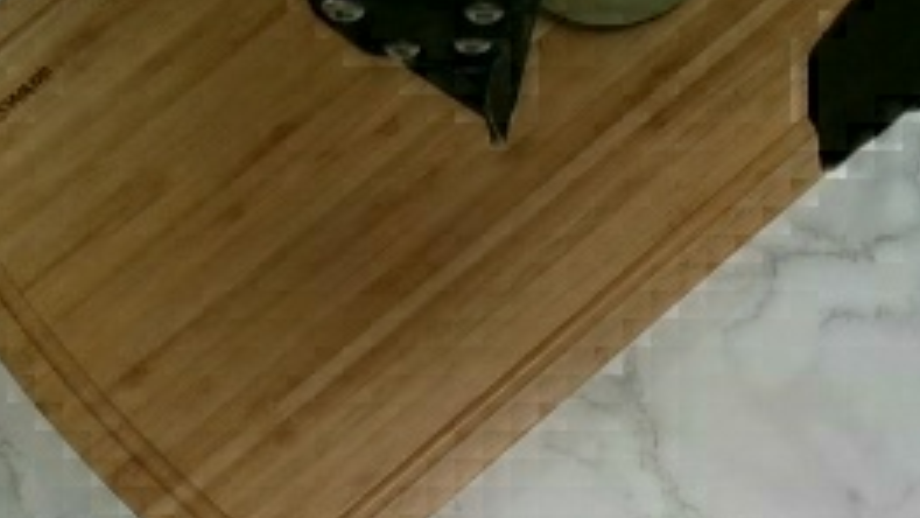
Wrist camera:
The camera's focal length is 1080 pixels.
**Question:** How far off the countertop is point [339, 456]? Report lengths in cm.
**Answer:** 1.7 centimeters

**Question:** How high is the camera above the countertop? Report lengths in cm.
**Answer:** 46.9 centimeters

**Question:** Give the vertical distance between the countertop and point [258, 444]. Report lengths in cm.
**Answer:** 1.7 centimeters

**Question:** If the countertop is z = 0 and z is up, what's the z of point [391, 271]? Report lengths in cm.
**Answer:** 1.5 centimeters

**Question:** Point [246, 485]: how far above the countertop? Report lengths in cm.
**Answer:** 1.7 centimeters

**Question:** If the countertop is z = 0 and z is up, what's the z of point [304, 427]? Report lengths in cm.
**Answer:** 1.7 centimeters

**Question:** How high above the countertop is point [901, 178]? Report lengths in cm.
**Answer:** 0.0 centimeters

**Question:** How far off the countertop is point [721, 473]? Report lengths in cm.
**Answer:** 0.0 centimeters

